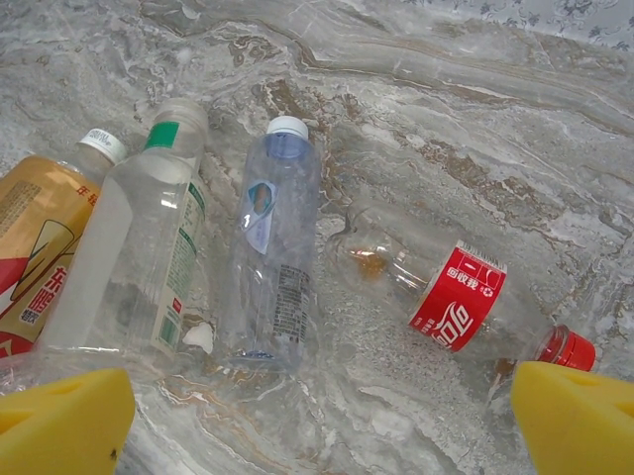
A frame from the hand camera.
> Viewed in portrait after an anticlockwise quarter-turn, does the red-labelled bottle at (459, 296) lie toward the top or bottom?
Top
> In the camera image, which way should you move to go from the red cap at (578, 355) toward the red-labelled bottle at (459, 296), left or right?
Left
